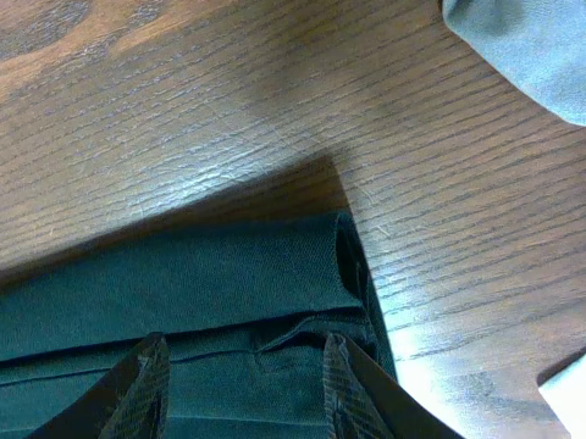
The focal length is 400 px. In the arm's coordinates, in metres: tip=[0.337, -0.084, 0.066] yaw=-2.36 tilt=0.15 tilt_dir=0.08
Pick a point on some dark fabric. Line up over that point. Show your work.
Dark fabric: at (244, 288)
Going straight down, the gripper lands at: (264, 254)
Error right in the image ~ -0.006 m
Error up in the image ~ -0.015 m
Image right, in the arm's axes = (cos(yaw), sin(yaw)) = (cos(-2.36), sin(-2.36)) = (-0.710, -0.704)
Image up, in the arm's axes = (-sin(yaw), cos(yaw)) = (0.704, -0.710)
Move = error right * image right + error up * image up = -0.006 * (-0.710, -0.704) + (-0.015) * (0.704, -0.710) = (-0.006, 0.015) m
New position = tip + move = (0.337, -0.084) + (-0.006, 0.015) = (0.331, -0.069) m
Length of the move = sqrt((-0.006)**2 + 0.015**2) = 0.016 m
Lined up before moving (within 0.02 m)? 0.016 < 0.02, so yes
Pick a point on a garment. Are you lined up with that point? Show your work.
Garment: at (559, 44)
Going straight down, the gripper lands at: (264, 254)
Error right in the image ~ 0.083 m
Error up in the image ~ 0.074 m
Image right, in the arm's axes = (cos(yaw), sin(yaw)) = (cos(-2.36), sin(-2.36)) = (-0.710, -0.704)
Image up, in the arm's axes = (-sin(yaw), cos(yaw)) = (0.704, -0.710)
Move = error right * image right + error up * image up = 0.083 * (-0.710, -0.704) + 0.074 * (0.704, -0.710) = (-0.007, -0.111) m
New position = tip + move = (0.337, -0.084) + (-0.007, -0.111) = (0.330, -0.195) m
Length of the move = sqrt((-0.007)**2 + (-0.111)**2) = 0.111 m
Lined up (within 0.02 m)? 0.111 >= 0.02, so no
